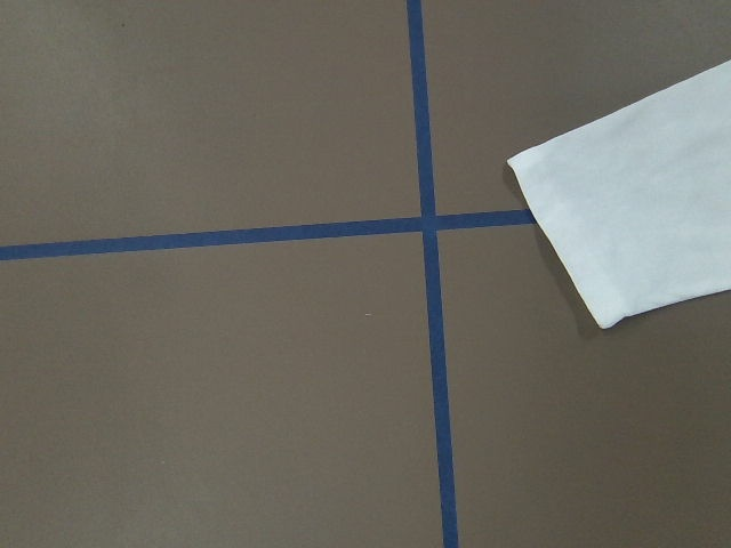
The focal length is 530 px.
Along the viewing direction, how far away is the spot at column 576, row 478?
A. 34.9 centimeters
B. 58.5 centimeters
A
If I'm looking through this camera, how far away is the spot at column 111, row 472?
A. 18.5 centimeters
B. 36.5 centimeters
B
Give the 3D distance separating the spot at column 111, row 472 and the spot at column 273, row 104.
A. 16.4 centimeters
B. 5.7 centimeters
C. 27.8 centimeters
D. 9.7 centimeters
C
